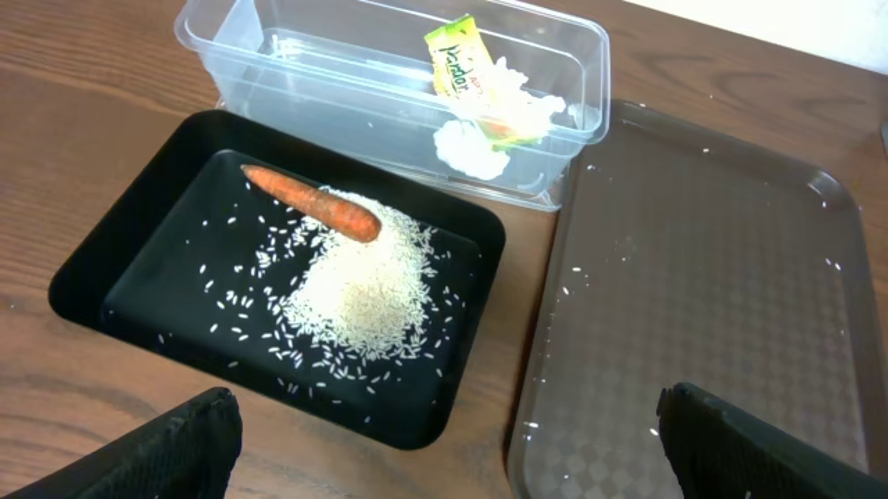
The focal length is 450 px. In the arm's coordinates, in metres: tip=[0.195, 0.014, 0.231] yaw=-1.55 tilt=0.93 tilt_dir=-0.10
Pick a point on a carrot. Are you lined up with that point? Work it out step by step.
Carrot: pixel (340, 214)
Spot straight below the gripper: (387, 454)
Error right in the picture ≈ -0.050 m
Error up in the picture ≈ 0.170 m
Picture right, in the arm's axes = (cos(yaw), sin(yaw)) = (cos(-1.55), sin(-1.55)) = (0.021, -1.000)
Picture up, in the arm's axes = (-sin(yaw), cos(yaw)) = (1.000, 0.021)
Move = error right × picture right + error up × picture up = -0.050 × (0.021, -1.000) + 0.170 × (1.000, 0.021) = (0.169, 0.054) m
New position = tip + move = (0.195, 0.014) + (0.169, 0.054) = (0.364, 0.068) m
Distance to move = √(0.169² + 0.054²) = 0.177 m
Lined up (within 0.02 m)? 0.177 ≥ 0.02, so no
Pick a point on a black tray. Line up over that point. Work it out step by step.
Black tray: pixel (128, 290)
Spot straight below the gripper: (387, 454)
Error right in the picture ≈ -0.198 m
Error up in the picture ≈ 0.106 m
Picture right, in the arm's axes = (cos(yaw), sin(yaw)) = (cos(-1.55), sin(-1.55)) = (0.021, -1.000)
Picture up, in the arm's axes = (-sin(yaw), cos(yaw)) = (1.000, 0.021)
Move = error right × picture right + error up × picture up = -0.198 × (0.021, -1.000) + 0.106 × (1.000, 0.021) = (0.102, 0.200) m
New position = tip + move = (0.195, 0.014) + (0.102, 0.200) = (0.297, 0.214) m
Distance to move = √(0.102² + 0.200²) = 0.225 m
Lined up before the move (within 0.02 m)? 0.225 ≥ 0.02, so no
